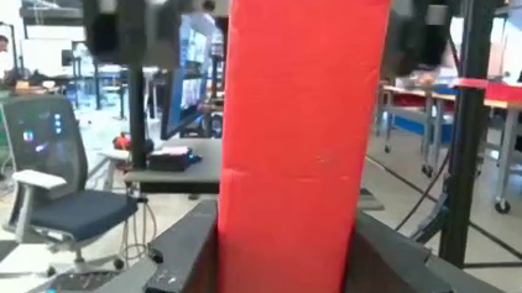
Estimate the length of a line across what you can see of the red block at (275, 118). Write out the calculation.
Actual size: about 2.9 cm
Edge pixels: (224, 116), (368, 124)
Size in pixels = sqrt((368 - 224)^2 + (124 - 116)^2) = 144 px
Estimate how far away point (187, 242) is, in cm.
7.6
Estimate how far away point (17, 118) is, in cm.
198.7
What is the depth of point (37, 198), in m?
1.965
